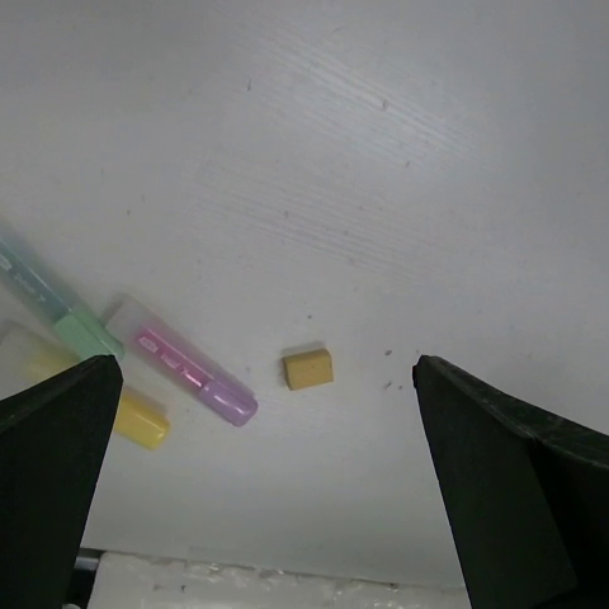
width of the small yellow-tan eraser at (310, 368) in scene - 1 inch
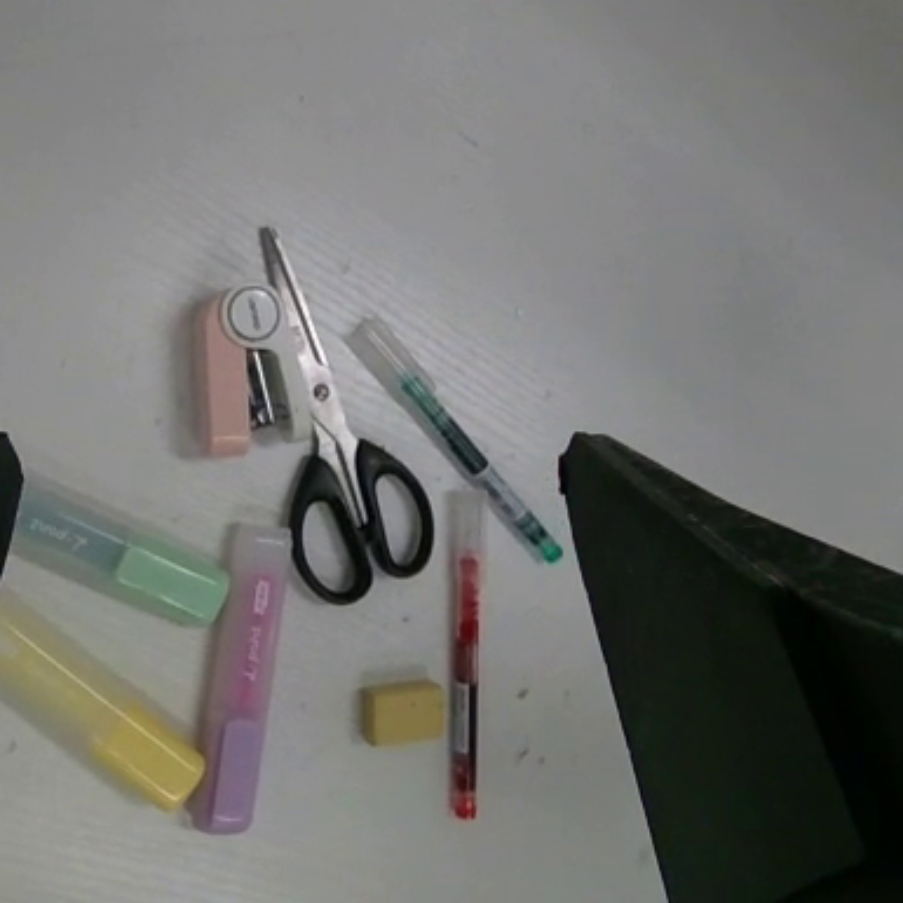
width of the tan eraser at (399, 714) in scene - 1 inch
